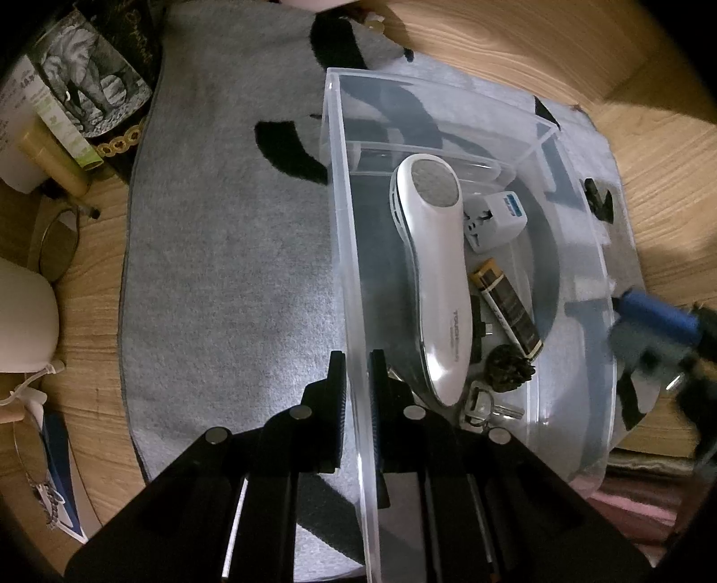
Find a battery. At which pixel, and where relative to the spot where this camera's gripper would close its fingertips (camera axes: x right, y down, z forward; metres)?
(507,305), offset (0.099, -0.025, 0.033)

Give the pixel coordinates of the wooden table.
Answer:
(650,148)

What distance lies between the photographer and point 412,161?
14.3cm

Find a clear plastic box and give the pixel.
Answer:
(345,251)

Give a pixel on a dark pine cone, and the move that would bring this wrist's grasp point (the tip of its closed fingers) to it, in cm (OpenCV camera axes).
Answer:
[509,363], offset (10.0, 1.4, 2.7)

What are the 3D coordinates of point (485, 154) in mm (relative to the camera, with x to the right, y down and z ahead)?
(92, -99, 166)

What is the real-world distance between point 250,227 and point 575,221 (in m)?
0.21

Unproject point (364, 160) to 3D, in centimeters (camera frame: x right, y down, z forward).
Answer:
(0.4, -8.6, 16.9)

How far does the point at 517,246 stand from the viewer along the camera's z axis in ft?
0.62

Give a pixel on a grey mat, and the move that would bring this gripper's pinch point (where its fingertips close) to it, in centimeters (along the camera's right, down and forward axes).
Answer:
(224, 269), offset (-7.8, -4.7, 1.8)

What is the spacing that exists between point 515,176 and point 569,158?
0.06 m

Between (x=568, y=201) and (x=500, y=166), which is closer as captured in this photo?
(x=568, y=201)

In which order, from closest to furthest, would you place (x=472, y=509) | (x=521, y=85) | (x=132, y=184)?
(x=472, y=509) → (x=132, y=184) → (x=521, y=85)

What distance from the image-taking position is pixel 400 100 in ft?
0.40

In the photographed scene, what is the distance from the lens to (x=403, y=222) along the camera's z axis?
14.6 centimetres

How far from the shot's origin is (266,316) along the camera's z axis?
149 mm

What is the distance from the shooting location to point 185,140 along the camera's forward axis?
0.14 m

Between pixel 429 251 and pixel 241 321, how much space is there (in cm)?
11.1

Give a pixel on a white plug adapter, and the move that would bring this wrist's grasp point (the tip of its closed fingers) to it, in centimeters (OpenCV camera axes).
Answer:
[493,220], offset (8.1, -7.6, 1.5)

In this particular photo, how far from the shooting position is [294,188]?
16.6 centimetres

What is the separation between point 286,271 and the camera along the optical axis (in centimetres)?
15.6

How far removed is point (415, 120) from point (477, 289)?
0.379ft

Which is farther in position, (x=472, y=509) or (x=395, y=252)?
(x=395, y=252)
